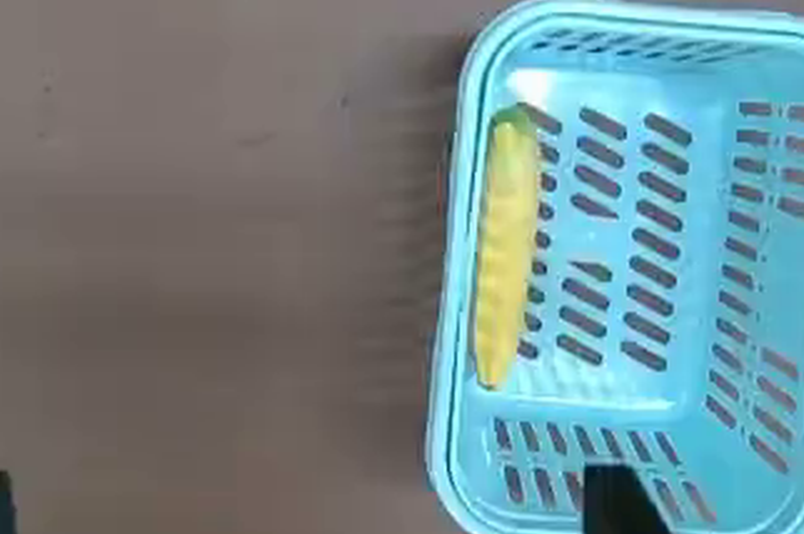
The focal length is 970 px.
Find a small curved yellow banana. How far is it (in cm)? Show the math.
Location: (510, 205)
Edges: (493, 388), (518, 107)
Span in pixels = sqrt((518 - 493)**2 + (388 - 107)**2) = 282 px
Actual span ~ 17.3 cm
Distance = focal length * actual span / span in pixels = 970 * 17.3 / 282 = 59.5 cm
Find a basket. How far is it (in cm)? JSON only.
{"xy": [710, 138], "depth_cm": 60.6}
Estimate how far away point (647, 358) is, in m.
0.619
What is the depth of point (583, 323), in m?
0.619
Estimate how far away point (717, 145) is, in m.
0.604
